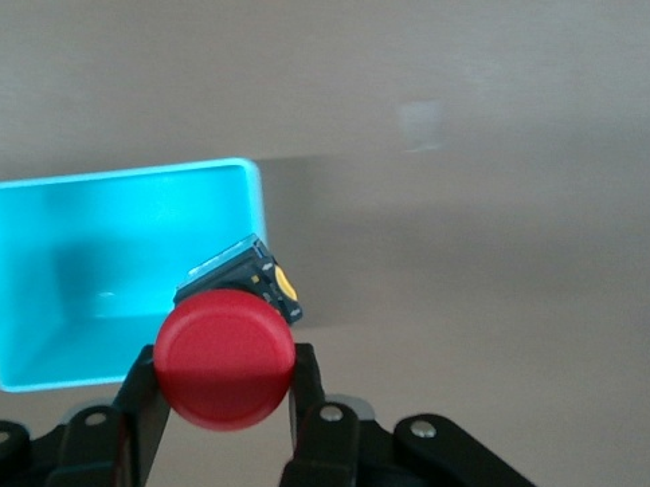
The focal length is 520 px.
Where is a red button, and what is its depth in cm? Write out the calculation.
Location: (224, 346)
Endpoints: (224, 290), (224, 429)
Span in pixels = 429 - 290 = 139 px
Real span ≈ 3.8 cm
Distance from the camera = focal length · real span / span in pixels = 520 · 3.8 / 139 = 14.2 cm
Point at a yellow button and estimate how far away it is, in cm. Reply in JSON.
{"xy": [285, 285], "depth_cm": 17.7}
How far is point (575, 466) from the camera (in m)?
0.343
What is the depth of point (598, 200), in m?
0.323
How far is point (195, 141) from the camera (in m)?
0.318
